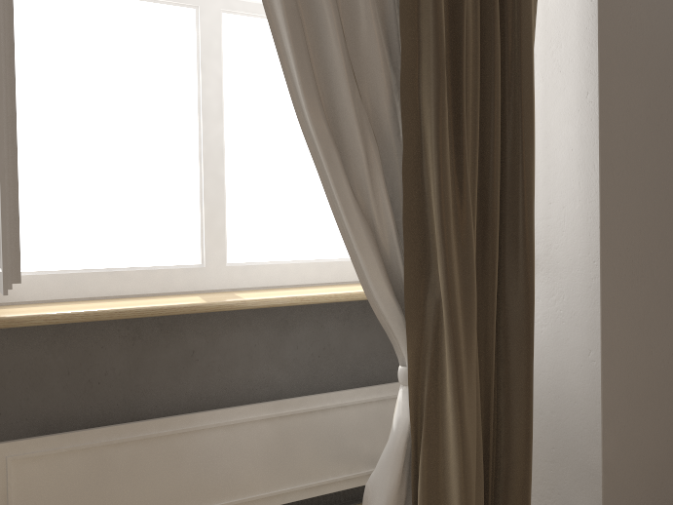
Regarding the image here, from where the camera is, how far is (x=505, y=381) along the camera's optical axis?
2.54 meters

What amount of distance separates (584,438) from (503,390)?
1.19 ft

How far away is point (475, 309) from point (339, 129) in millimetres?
623

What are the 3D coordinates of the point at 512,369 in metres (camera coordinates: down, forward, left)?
(0.34, 2.53, -0.52)

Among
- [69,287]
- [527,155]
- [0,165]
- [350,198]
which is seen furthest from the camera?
[69,287]

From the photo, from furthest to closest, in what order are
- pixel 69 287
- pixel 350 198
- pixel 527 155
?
pixel 69 287, pixel 527 155, pixel 350 198

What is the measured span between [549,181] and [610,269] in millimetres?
349

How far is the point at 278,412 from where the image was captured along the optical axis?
2.90 meters

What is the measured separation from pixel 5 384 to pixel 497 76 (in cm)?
168

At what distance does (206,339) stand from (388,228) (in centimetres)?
84

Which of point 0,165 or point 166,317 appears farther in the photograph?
point 166,317

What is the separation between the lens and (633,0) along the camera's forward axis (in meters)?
2.69

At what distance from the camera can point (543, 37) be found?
109 inches

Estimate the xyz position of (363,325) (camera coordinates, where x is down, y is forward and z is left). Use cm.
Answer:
(27, 323, -10)

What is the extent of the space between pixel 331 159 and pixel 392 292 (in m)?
0.41

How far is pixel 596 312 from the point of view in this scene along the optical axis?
264cm

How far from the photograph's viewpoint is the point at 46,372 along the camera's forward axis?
102 inches

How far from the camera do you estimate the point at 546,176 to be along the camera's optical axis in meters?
2.79

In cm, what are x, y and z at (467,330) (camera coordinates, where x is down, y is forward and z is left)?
(21, 236, -36)

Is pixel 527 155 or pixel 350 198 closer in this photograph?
pixel 350 198

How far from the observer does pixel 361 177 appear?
2.33 m

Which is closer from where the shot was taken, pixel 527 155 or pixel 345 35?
pixel 345 35

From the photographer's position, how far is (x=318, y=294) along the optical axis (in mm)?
2832
